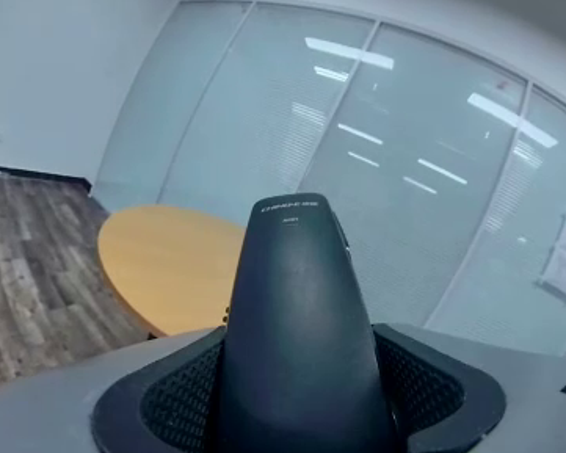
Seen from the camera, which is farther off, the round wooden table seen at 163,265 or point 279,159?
point 279,159
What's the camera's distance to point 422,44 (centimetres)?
~109.2 centimetres
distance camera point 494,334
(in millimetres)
~1040 millimetres
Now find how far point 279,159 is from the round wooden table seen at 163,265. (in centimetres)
~103.9 centimetres
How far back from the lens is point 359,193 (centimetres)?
~129.1 centimetres
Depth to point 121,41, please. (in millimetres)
~1654 millimetres
